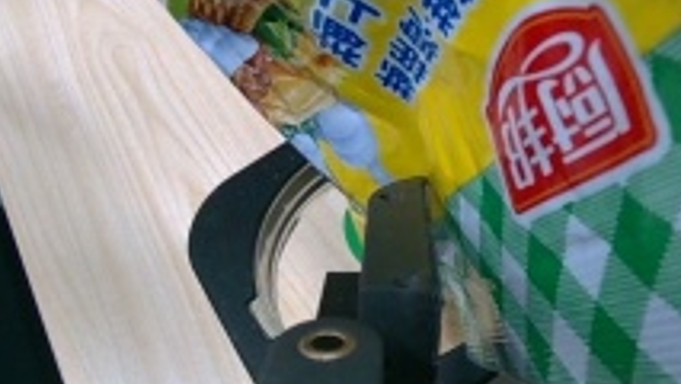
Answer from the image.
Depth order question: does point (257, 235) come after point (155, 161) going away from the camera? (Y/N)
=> N
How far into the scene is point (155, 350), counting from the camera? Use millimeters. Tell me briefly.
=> Close to 239 millimeters.
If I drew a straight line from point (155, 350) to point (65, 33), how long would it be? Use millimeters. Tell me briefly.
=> 194 millimeters
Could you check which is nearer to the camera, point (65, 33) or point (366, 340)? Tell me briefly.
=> Closer: point (366, 340)
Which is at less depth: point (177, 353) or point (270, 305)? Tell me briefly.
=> Point (270, 305) is in front.
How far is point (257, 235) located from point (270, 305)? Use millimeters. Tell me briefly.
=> Approximately 16 millimeters.
